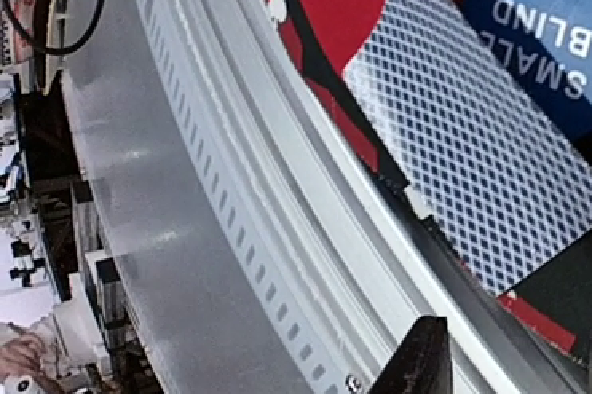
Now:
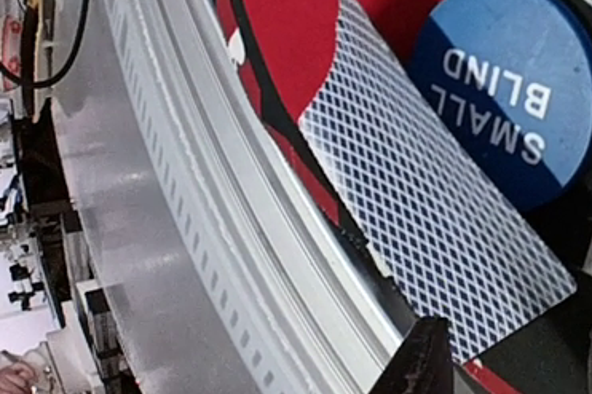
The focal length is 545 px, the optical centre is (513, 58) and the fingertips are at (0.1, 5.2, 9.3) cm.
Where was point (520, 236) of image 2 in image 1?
[564, 161]
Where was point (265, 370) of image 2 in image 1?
[291, 323]
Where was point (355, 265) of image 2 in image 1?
[392, 210]
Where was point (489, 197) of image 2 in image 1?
[537, 126]
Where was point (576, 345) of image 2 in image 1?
out of view
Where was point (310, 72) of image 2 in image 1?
[356, 26]
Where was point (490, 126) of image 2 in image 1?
[536, 66]
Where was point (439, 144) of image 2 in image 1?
[490, 82]
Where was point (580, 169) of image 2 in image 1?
out of view
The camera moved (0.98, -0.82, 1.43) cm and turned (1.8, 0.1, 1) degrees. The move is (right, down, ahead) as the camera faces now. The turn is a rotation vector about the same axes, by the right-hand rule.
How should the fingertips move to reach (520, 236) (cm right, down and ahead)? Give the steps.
In image 1: (564, 161)
Lens distortion: too large to triangulate
Depth: about 9.8 cm
Right of the camera = (x - centre x) * depth / focal length = (520 - 513) * 9.8 / 545 = 0.1 cm
Down from the camera = (y - centre y) * depth / focal length = (236 - 58) * 9.8 / 545 = 3.2 cm
From the fingertips = (right, down, depth) - fingertips = (0.1, 3.2, 9.8) - (0.1, 5.2, 9.3) = (0.0, -2.0, 0.5) cm
Between the fingers? maybe
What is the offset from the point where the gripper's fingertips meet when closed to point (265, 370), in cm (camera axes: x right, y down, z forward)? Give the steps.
In image 1: (291, 323)
Lens distortion: too large to triangulate
Depth: about 19.8 cm
Right of the camera: about -11.0 cm
Down from the camera: about 13.9 cm
From the fingertips = (right, down, depth) - fingertips = (-11.0, 13.9, 19.8) - (0.1, 5.2, 9.3) = (-11.1, 8.7, 10.5) cm
Between the fingers? no
